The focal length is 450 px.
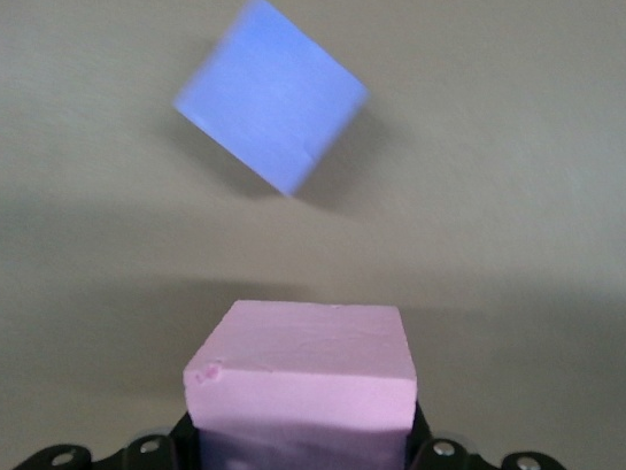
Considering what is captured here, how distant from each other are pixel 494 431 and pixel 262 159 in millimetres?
219

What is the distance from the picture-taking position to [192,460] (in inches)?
4.79

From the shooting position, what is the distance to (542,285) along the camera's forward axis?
25.9 cm

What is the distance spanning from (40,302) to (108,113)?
112mm

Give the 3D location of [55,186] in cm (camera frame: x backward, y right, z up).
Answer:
(-24.9, -13.9, 2.6)

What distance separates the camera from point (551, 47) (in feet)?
0.811

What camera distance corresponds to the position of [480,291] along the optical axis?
25.9cm

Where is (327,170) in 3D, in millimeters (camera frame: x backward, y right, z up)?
(-251, 9, 36)

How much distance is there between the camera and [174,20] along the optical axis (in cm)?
24.3

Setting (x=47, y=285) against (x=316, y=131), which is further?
(x=47, y=285)

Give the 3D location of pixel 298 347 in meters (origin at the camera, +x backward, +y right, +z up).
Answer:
(-0.128, -0.004, -0.032)

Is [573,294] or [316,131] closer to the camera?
[316,131]

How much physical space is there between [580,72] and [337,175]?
5.99 inches

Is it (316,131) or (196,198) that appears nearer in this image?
(316,131)

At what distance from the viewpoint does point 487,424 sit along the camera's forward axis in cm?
26.7

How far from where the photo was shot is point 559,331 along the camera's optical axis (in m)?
0.262

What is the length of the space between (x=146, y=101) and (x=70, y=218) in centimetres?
7.7

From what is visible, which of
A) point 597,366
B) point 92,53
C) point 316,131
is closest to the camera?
point 316,131

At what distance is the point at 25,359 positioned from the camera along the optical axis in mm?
257

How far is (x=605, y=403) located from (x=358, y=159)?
22.0 centimetres

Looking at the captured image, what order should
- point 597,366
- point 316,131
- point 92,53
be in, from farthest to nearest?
1. point 597,366
2. point 92,53
3. point 316,131

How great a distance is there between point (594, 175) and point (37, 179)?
31.5 cm

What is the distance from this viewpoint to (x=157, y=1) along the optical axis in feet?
0.793
